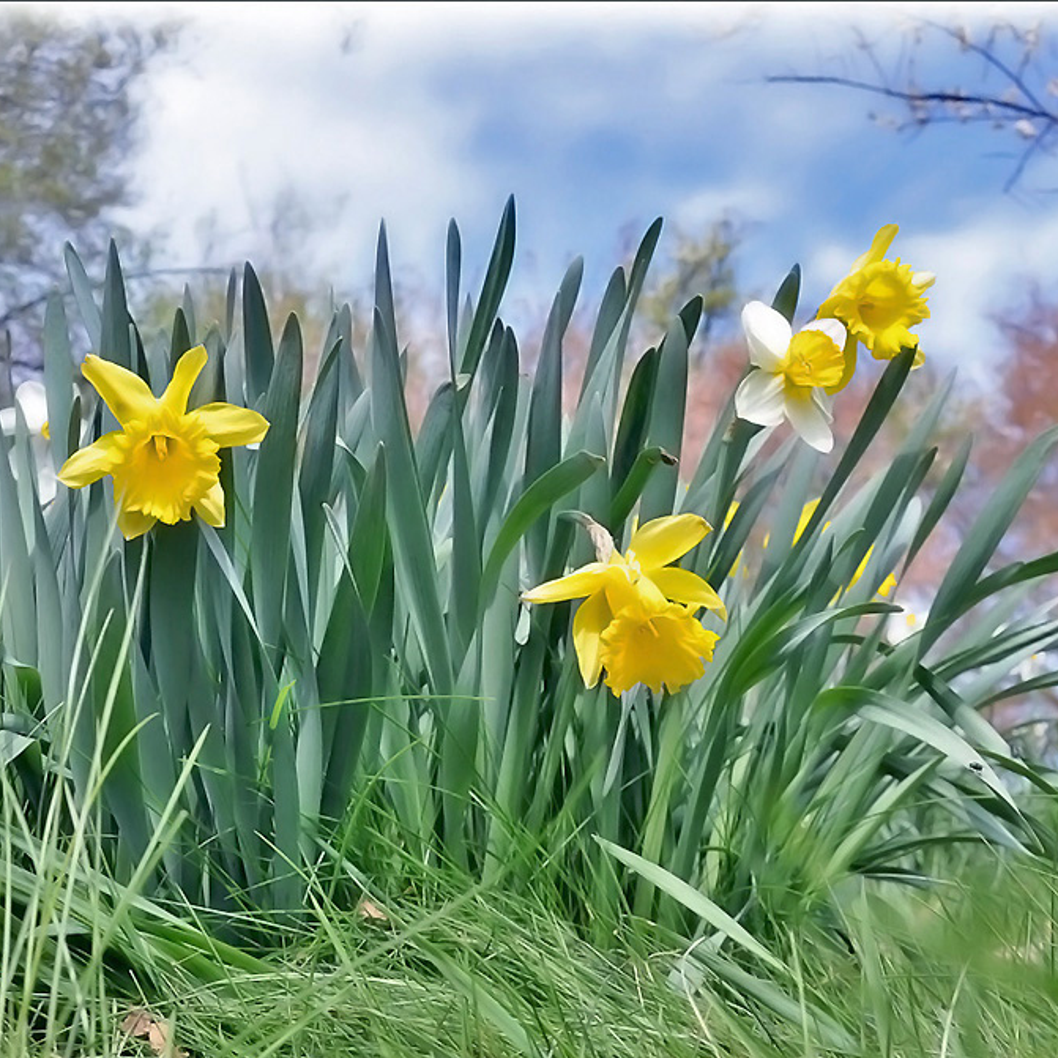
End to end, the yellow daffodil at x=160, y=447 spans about 8.8 centimetres.
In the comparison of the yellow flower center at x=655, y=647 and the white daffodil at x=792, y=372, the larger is the white daffodil.
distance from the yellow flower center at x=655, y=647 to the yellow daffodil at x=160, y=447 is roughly 22.3 centimetres
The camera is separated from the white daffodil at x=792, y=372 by 65.7 centimetres.
